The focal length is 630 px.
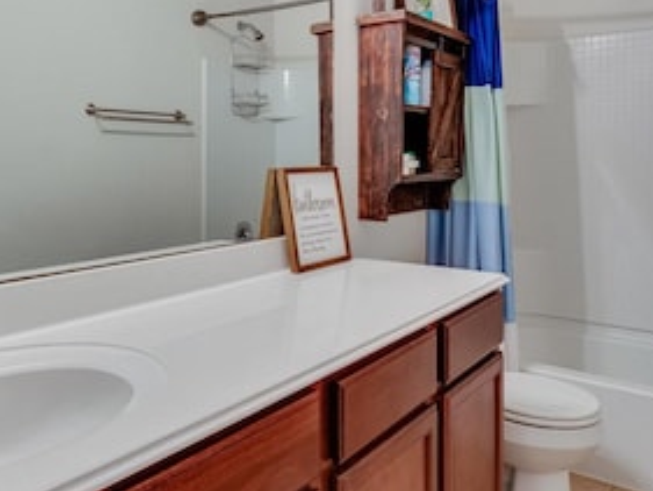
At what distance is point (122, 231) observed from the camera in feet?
4.42

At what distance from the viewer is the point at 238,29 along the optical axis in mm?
1581

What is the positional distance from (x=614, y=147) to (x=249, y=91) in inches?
81.6

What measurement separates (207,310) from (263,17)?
0.82 m

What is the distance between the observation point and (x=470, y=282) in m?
1.72

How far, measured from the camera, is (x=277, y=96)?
1753 millimetres

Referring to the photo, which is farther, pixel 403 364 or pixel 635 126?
pixel 635 126

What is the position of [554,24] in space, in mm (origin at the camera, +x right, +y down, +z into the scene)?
(1077, -1083, 3113)

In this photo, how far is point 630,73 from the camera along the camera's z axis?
118 inches

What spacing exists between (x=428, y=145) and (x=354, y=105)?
0.35 meters

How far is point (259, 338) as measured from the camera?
1.18 metres

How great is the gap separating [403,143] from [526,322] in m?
1.56

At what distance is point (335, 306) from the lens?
145 centimetres

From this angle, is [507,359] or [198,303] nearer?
[198,303]

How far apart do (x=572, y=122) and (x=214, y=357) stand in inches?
102

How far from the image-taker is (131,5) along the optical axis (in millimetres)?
1313

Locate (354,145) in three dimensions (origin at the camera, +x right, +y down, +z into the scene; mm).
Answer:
(79, -334, 2053)

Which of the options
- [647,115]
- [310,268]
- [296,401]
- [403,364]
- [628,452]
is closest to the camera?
[296,401]

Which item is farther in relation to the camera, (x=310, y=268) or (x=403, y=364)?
(x=310, y=268)

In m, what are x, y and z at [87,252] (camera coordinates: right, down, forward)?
(-0.51, 0.01, 1.27)

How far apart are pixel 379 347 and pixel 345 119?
0.97 m

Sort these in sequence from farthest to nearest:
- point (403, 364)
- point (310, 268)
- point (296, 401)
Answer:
1. point (310, 268)
2. point (403, 364)
3. point (296, 401)

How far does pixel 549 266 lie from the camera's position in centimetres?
327
